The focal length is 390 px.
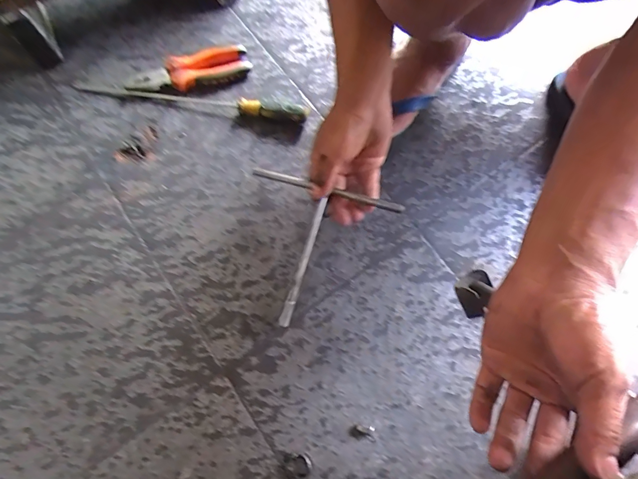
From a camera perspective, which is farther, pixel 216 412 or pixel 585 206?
pixel 216 412

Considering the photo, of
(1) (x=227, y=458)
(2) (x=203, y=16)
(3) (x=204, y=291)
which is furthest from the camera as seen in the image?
(2) (x=203, y=16)

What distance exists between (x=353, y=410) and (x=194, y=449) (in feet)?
0.59

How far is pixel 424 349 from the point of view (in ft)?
1.51

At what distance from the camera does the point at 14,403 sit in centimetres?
43.0

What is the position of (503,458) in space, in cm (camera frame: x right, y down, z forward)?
(11.9, 14.1, 25.0)

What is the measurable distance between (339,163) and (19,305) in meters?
0.41

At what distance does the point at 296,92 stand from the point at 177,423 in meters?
0.46

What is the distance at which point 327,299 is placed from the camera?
0.47m

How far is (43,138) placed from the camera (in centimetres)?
52.4

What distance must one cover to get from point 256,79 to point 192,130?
0.391 ft

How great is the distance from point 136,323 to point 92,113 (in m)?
0.30

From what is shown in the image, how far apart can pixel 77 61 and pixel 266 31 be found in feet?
0.90

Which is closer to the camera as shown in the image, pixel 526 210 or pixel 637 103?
pixel 637 103

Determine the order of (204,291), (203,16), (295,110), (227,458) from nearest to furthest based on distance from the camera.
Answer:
1. (227,458)
2. (204,291)
3. (295,110)
4. (203,16)

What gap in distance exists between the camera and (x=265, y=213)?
0.51m

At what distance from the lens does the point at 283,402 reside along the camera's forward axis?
43.9 centimetres

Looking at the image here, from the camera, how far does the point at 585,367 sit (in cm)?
23.0

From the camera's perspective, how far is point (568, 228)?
0.26m

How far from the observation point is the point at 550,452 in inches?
10.18

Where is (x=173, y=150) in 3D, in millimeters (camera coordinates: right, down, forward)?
(-203, -124, 540)

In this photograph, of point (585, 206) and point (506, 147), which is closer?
point (585, 206)

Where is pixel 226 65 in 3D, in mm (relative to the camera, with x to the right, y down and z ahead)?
(-133, -251, 558)
